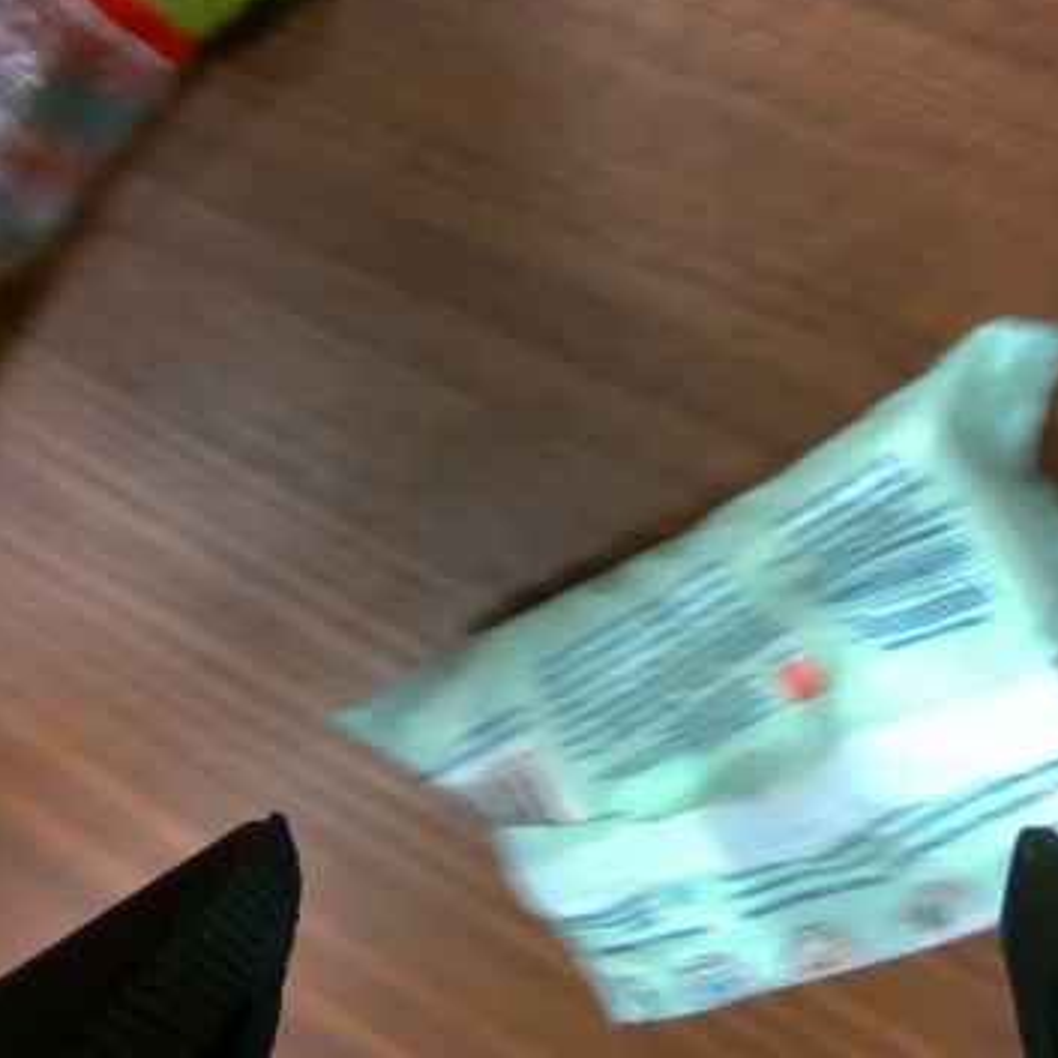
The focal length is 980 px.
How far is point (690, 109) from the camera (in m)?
0.146
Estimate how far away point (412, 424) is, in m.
0.177
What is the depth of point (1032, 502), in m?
0.121
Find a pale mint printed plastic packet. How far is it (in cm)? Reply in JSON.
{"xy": [762, 738], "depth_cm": 13.5}
